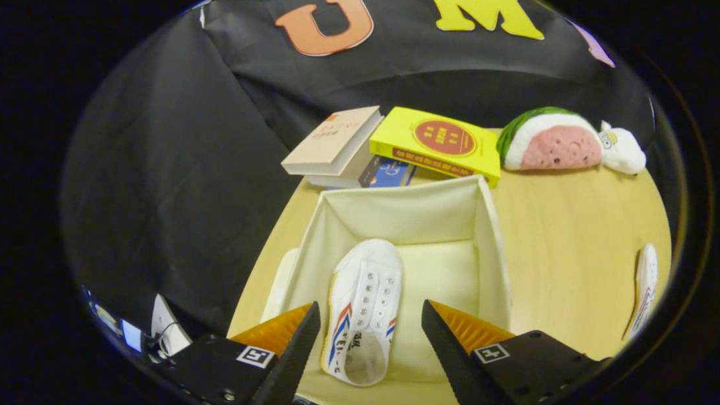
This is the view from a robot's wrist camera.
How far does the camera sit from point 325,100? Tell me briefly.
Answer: Maybe 0.664m.
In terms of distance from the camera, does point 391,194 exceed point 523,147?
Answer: no
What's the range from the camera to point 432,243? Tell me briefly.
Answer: The camera is 0.321m from point 432,243.
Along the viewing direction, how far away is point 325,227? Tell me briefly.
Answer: About 0.252m.
